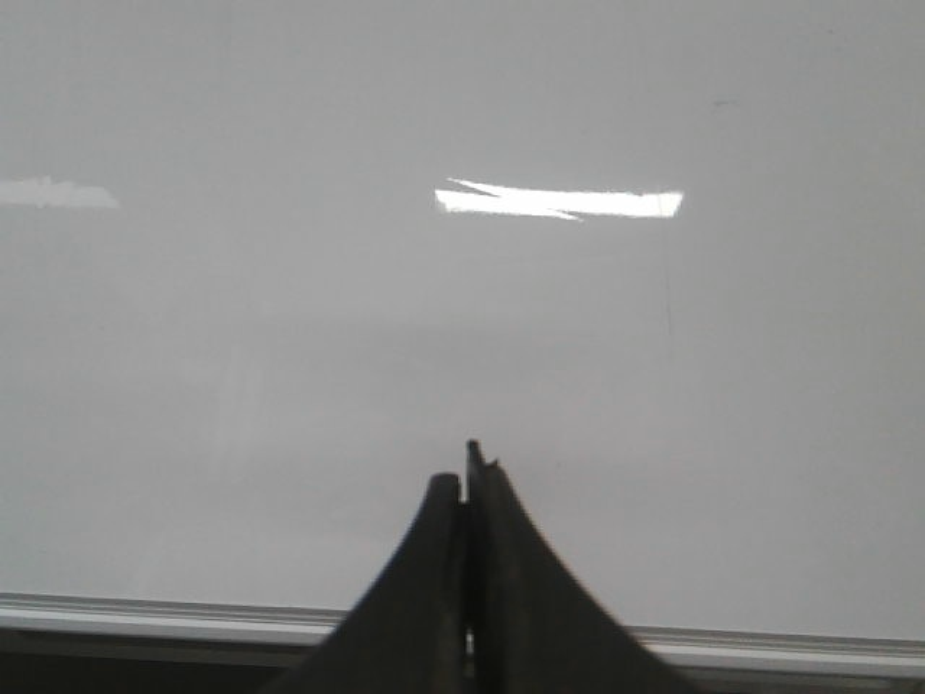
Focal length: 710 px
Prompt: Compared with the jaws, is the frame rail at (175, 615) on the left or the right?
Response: Left

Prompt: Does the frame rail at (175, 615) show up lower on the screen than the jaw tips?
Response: Yes

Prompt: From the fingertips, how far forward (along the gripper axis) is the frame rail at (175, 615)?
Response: Approximately 7.5in

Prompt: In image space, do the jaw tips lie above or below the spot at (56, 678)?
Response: Above

